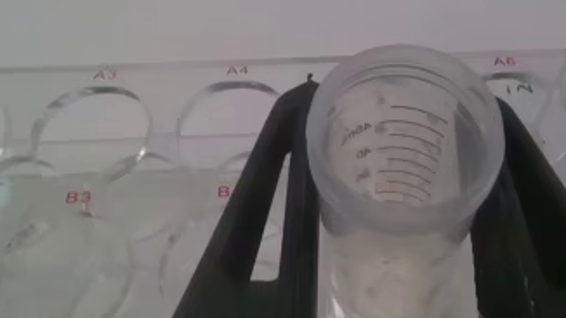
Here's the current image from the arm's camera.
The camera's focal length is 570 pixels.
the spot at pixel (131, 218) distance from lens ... 19.1cm
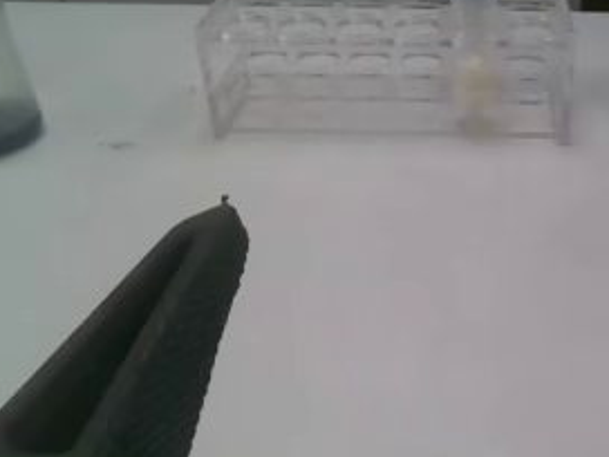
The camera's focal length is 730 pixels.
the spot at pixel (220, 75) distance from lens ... 50.6cm
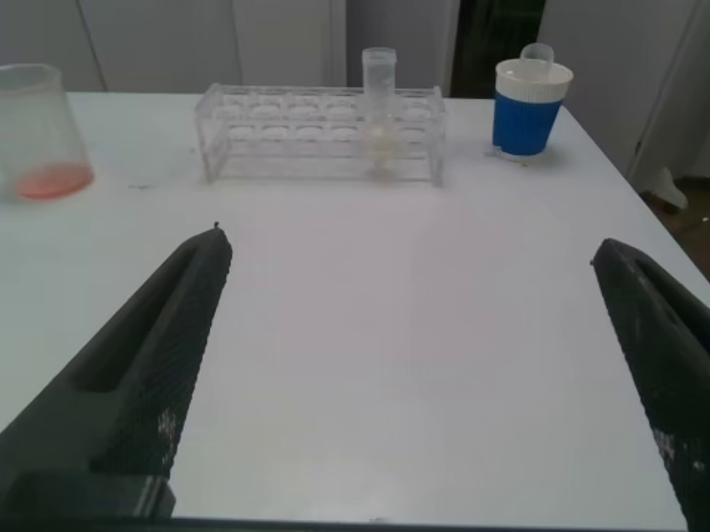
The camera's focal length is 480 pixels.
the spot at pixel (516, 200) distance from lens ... 46.0cm
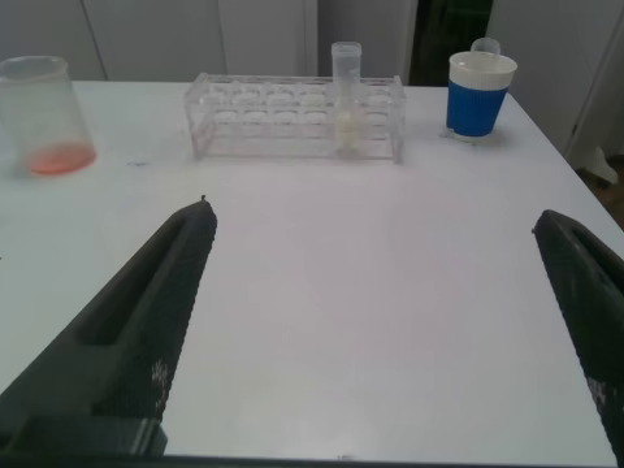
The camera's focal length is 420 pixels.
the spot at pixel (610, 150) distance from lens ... 172.0cm
